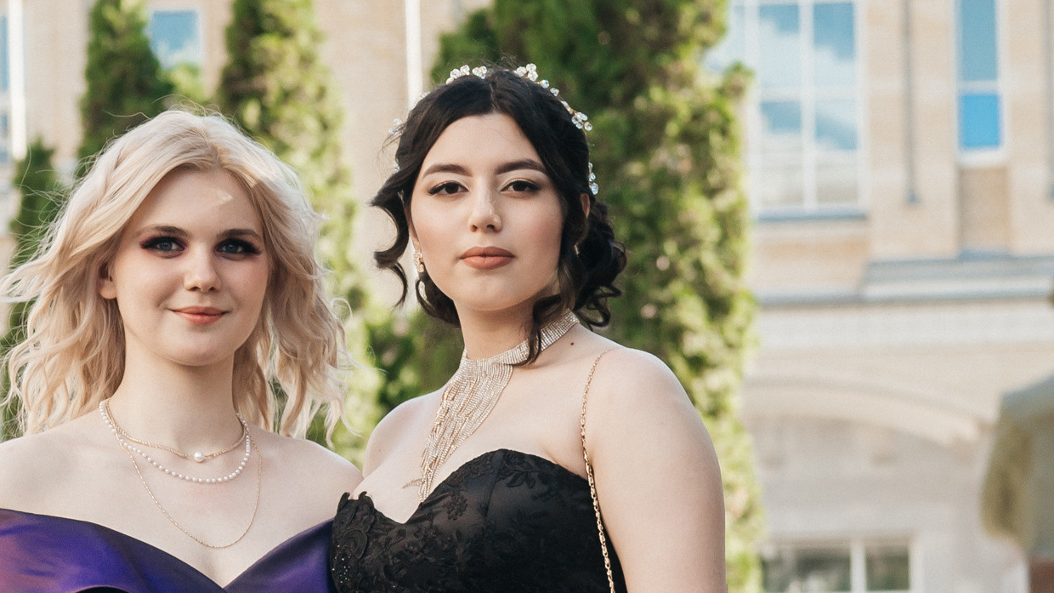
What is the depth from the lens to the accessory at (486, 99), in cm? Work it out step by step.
Opposite edges: (394, 134), (587, 134)
Real size across the view ≈ 18.1 cm
Apparent size = 587 - 394 = 193 px
Focal length ≈ 4250 px
Distance = focal length · real size / apparent size = 4250 · 18.1 / 193 = 398.6 cm
